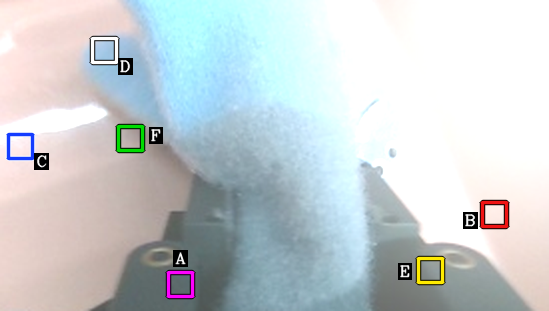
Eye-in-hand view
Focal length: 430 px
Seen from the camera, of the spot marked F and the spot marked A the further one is the spot marked F.
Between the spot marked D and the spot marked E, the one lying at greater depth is the spot marked D.
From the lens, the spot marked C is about 12.7 cm away.
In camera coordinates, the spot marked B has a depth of 15.1 cm.
